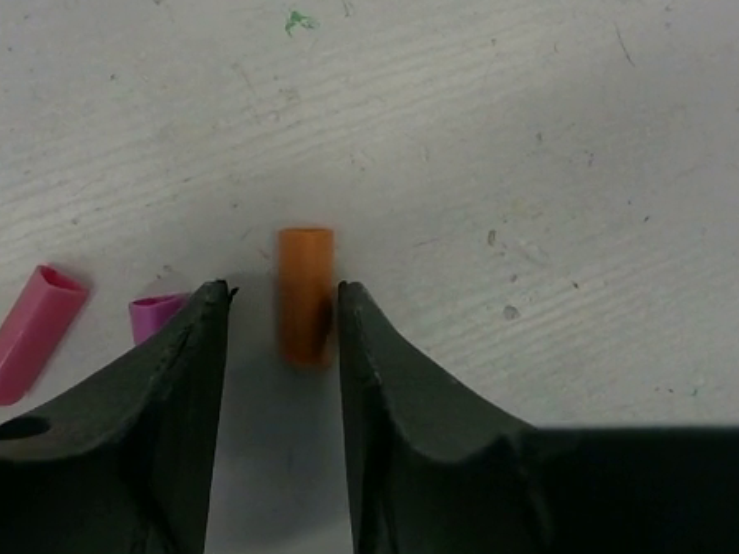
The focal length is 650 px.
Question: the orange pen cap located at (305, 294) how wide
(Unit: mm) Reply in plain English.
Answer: The estimated width of the orange pen cap located at (305, 294) is 13 millimeters.

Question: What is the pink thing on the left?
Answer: It is a short, hollow pink tube, like a cut piece of straw or a small cap.

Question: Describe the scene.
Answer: Two dark gripper fingers reach over a scuffed, whitish surface with a small orange tube between their tips. A pink tube lies at the left, and a purple one is partly hidden behind the left finger. The surface has small specks and a green mark near the top.

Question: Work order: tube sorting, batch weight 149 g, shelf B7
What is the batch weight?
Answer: 149 g

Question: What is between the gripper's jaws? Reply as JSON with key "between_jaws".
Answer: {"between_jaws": "small orange tube"}

